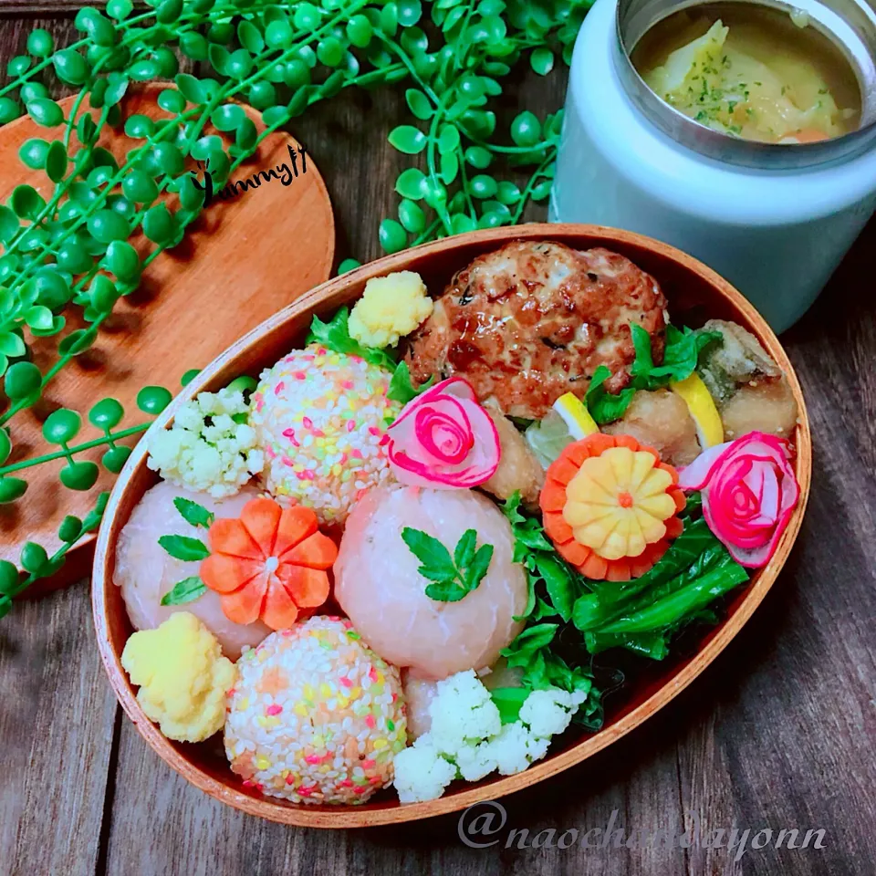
What's the camera depth reading for the white cauliflower floret seen at (478, 736)?
13.0 in
The oval wooden lunch box is how far from the camera?
14.4 in
From this vantage point, how far off is the glazed meat patty seen at (538, 325)?
13.6 in
